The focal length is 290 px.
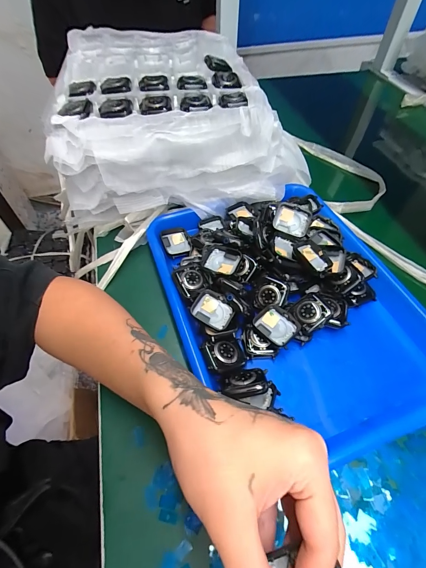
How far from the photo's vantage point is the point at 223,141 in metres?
0.353

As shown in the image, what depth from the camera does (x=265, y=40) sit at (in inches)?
46.31

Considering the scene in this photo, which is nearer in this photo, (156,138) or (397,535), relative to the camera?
(397,535)

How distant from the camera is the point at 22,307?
0.884 ft

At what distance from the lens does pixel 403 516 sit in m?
0.231

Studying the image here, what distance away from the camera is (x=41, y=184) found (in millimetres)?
1445

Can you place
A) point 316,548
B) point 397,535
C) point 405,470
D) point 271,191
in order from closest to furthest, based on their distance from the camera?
point 316,548 < point 397,535 < point 405,470 < point 271,191

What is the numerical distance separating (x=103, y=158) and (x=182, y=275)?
0.163 m

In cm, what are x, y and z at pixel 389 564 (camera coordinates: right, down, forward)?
(13.0, 20.7, 21.5)

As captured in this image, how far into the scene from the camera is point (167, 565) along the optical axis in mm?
218

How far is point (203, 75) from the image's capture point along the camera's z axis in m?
0.403

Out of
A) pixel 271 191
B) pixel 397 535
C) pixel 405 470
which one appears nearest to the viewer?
pixel 397 535

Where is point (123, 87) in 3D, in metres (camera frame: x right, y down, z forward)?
(-0.115, -0.252, 0.375)

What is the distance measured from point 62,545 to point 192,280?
0.979 feet

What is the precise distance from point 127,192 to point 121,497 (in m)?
0.329

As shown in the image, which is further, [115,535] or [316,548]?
[115,535]

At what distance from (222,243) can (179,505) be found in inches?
10.20

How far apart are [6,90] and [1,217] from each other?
0.515 metres

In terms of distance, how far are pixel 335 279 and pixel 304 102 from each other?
29.98 inches

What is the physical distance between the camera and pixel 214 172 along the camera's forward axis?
1.239ft

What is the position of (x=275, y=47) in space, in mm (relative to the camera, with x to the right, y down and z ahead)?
(252, -953, 1174)

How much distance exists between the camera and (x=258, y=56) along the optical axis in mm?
1207
